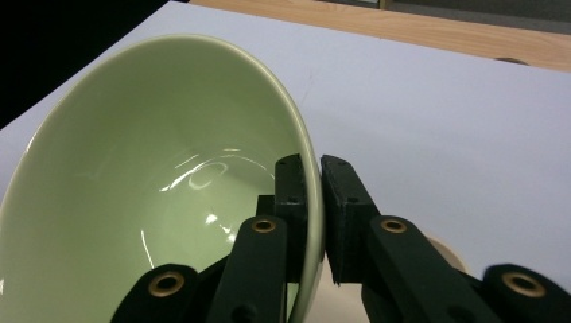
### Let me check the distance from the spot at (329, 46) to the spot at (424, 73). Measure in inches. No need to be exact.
5 inches

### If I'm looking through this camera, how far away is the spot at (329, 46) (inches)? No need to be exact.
15 inches

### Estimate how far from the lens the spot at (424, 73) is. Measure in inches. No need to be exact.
13 inches

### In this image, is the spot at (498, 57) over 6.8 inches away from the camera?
yes

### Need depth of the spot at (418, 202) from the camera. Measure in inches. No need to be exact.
10 inches

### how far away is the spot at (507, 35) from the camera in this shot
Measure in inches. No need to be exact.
14 inches

